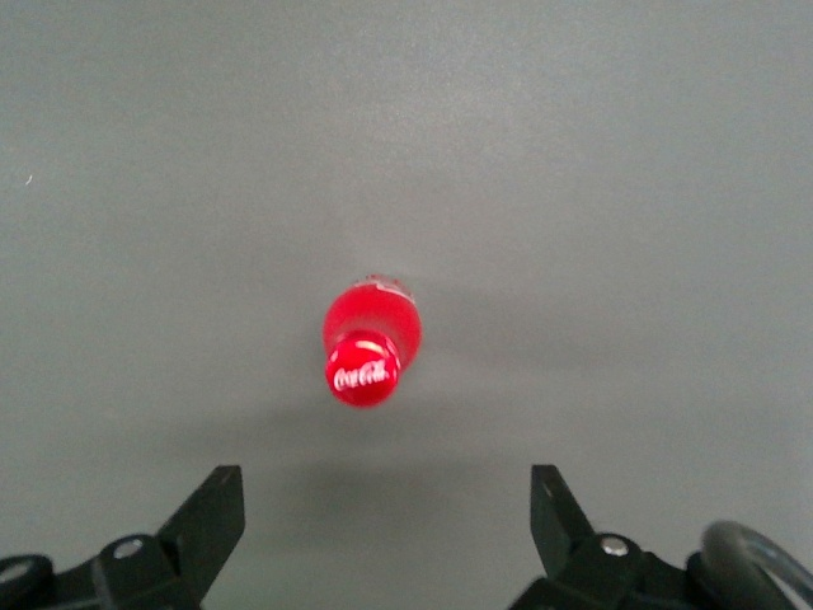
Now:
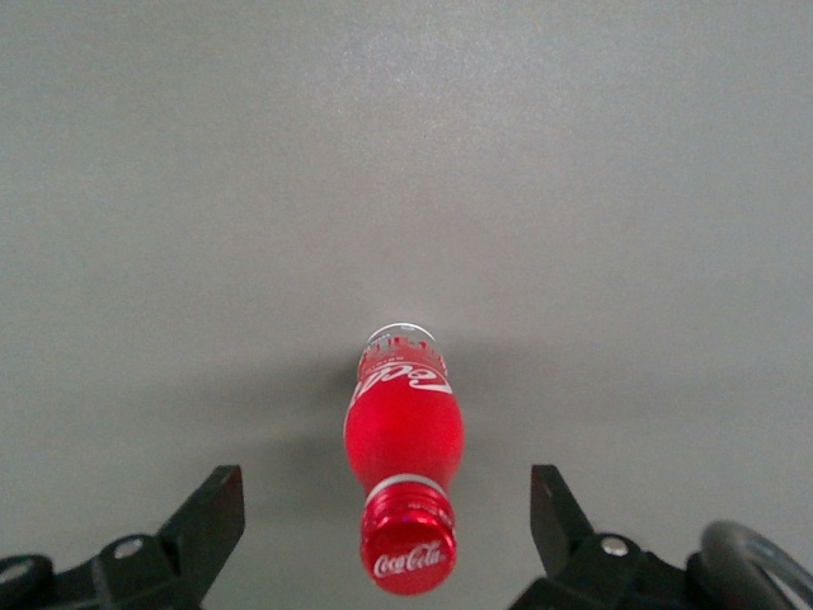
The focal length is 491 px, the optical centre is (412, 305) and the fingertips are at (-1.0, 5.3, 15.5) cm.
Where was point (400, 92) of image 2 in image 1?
[384, 72]
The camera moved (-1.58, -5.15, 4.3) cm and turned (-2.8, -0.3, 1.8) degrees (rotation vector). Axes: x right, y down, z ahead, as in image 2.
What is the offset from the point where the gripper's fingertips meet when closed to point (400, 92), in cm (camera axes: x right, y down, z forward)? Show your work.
In image 1: (384, 72)
Lens distortion: small
Corrected for the turn = (384, 72) rotated by (2.8, 0.3, -1.8) degrees = (378, 43)
Disparity in y = 43 − 92 = -49 px
Pixels from centre = 43 − 305 = -262 px
Depth = (focal length × move down − pixels from centre × move ahead) ÷ disparity = (491 × (-5.15) − (-262) × 4.3) ÷ (-49) = (-2528.65 − (-1126.6)) ÷ (-49) = -1402.05 ÷ (-49) = 28.6 cm
Right of the camera = (x − centre x) × depth ÷ focal length = (400 − 412) × 28.6 ÷ 491 = -0.7 cm
Down from the camera = (y − centre y) × depth ÷ focal length = (92 − 305) × 28.6 ÷ 491 = -12.4 cm
From the fingertips = (right, down, depth) − fingertips = (-0.7, -12.4, 28.6) − (-1.0, 5.3, 15.5) = (0.3, -17.7, 13.1) cm
Between the fingers? no
